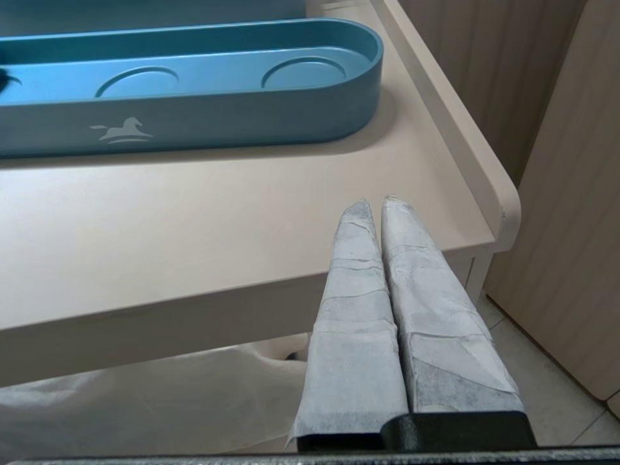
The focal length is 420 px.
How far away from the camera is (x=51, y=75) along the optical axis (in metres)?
0.410

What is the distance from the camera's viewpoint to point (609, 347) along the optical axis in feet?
2.710

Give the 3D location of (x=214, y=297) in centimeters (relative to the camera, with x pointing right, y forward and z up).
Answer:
(-5.9, 26.4, -4.1)

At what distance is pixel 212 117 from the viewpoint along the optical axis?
0.327 metres

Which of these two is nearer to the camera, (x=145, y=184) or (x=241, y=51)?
(x=145, y=184)

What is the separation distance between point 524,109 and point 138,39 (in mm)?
934

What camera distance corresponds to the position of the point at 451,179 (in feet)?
0.972

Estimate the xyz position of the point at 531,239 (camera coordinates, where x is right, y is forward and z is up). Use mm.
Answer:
(501, 893, -17)

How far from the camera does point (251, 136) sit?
33.8cm

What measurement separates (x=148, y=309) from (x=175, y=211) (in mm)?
78

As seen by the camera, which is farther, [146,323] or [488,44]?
[488,44]

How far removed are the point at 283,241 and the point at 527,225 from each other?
0.775 m

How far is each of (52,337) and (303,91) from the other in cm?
23.6

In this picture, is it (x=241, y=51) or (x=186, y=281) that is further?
(x=241, y=51)

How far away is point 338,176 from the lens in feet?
1.029

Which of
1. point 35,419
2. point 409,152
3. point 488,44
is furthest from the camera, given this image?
point 488,44

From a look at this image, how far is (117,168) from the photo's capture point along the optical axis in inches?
13.84

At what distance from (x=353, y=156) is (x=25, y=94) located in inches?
12.11

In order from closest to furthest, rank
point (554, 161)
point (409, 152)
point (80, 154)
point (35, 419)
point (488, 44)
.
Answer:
point (409, 152)
point (80, 154)
point (35, 419)
point (554, 161)
point (488, 44)

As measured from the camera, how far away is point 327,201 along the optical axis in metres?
0.298

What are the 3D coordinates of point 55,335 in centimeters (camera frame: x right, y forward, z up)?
(-16.4, 28.0, -6.7)

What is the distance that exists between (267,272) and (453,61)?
821 mm

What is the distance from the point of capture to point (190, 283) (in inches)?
10.50
